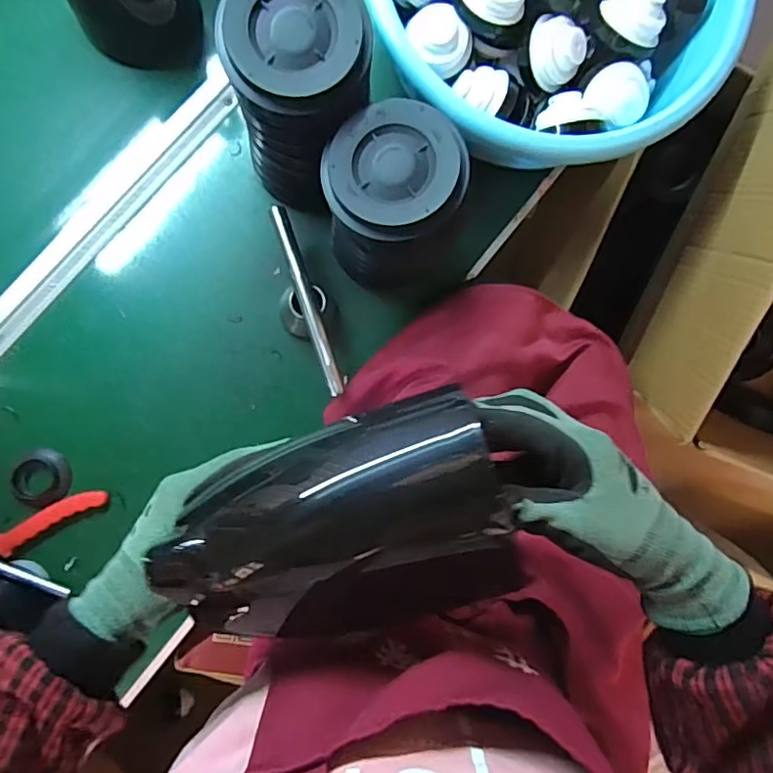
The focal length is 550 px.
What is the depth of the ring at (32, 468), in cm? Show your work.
Edges: (9, 479), (72, 479)
True size ~ 6.5 cm
Apparent size = 72 - 9 = 63 px
Distance from the camera = focal length * true size / apparent size = 550 * 6.5 / 63 = 56.7 cm
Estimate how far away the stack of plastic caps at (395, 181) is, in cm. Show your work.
Edges: (395, 97), (395, 286)
True size ~ 18.6 cm
Apparent size = 286 - 97 = 189 px
Distance from the camera = focal length * true size / apparent size = 550 * 18.6 / 189 = 54.1 cm
